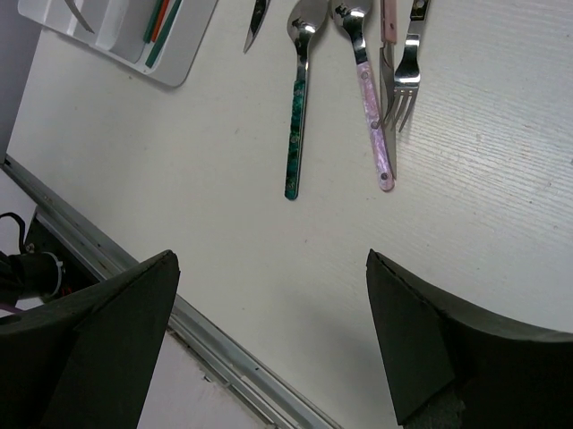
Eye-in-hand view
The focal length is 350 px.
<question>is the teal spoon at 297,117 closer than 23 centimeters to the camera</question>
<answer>nope</answer>
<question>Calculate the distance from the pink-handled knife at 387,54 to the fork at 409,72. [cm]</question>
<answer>2.8</answer>
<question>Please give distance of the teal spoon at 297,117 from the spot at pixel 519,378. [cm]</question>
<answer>31.3</answer>
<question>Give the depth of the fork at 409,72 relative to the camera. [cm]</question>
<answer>29.9</answer>
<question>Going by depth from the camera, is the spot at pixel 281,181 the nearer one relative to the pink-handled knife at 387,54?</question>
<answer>nope</answer>
